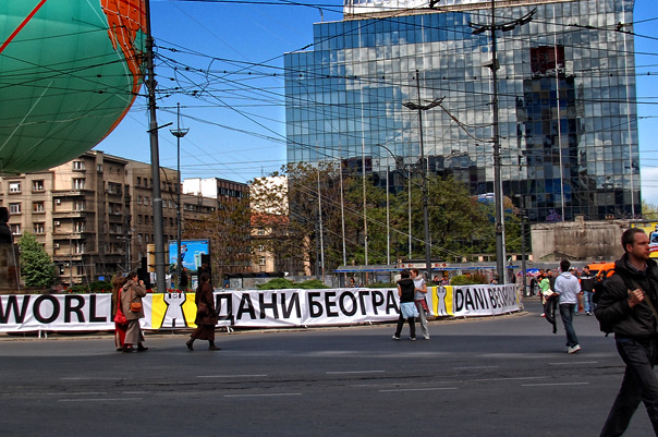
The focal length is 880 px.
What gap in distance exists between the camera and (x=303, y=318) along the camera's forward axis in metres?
26.9

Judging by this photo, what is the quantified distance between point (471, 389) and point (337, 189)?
6047cm

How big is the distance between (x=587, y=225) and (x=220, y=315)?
191ft

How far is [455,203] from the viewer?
3046 inches

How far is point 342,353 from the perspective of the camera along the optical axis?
17638 mm

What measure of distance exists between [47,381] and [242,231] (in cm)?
5507

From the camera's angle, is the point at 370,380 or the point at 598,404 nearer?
the point at 598,404

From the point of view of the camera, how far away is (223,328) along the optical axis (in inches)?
992

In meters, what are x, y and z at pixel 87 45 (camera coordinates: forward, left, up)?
(20.00, 5.59, 4.01)

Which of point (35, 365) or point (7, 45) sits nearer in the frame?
point (35, 365)

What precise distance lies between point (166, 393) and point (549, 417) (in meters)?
4.81

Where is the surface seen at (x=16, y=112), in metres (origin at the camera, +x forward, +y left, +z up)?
(19.79, 7.17, 2.42)

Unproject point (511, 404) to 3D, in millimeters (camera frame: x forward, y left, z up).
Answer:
(9966, -2006, -2050)

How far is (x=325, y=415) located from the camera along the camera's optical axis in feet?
30.1

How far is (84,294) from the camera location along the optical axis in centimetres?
2420

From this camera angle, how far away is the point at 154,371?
47.0 ft

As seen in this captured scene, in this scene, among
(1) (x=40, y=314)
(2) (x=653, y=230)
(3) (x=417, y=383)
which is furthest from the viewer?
(2) (x=653, y=230)

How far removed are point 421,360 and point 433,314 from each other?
590 inches

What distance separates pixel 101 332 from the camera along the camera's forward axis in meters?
24.2

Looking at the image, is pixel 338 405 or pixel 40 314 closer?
pixel 338 405

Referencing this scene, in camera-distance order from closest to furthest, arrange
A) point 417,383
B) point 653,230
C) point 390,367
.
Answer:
point 417,383 < point 390,367 < point 653,230

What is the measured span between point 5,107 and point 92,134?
2973 millimetres

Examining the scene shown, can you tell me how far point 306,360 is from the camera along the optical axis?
16.3 meters
